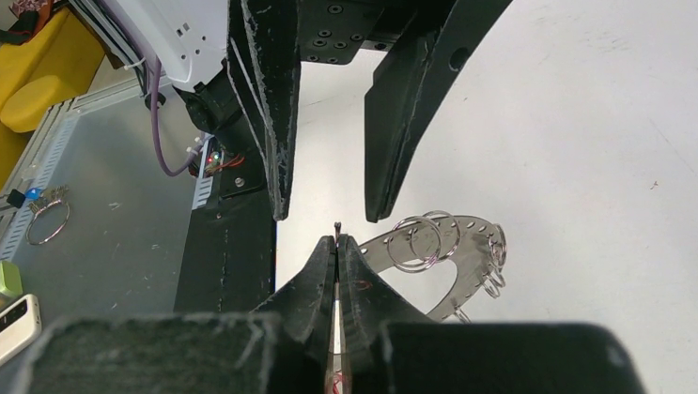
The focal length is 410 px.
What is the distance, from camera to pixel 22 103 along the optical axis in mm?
2063

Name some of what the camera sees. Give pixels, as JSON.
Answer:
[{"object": "keyring", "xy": [432, 261]}]

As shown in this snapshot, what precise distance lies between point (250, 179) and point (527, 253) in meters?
0.37

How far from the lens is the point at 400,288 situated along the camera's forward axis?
420 mm

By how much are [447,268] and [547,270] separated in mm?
93

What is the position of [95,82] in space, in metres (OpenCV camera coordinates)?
(-1.725, -0.782, 2.696)

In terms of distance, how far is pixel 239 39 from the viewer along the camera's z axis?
0.16 meters

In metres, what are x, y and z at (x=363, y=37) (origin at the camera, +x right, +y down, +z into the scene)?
(0.006, -0.072, 0.183)

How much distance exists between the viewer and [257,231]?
52.0 centimetres

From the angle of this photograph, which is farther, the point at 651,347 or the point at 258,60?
the point at 651,347

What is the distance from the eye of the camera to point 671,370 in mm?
318

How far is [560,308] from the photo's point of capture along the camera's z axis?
0.37 m

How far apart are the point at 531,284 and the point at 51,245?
0.69m

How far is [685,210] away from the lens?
1.257 feet

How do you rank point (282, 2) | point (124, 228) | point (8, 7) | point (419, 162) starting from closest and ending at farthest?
point (282, 2) < point (419, 162) < point (124, 228) < point (8, 7)

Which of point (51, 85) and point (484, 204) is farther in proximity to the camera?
point (51, 85)

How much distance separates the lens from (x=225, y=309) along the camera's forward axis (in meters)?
0.47

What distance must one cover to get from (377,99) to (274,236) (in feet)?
1.15
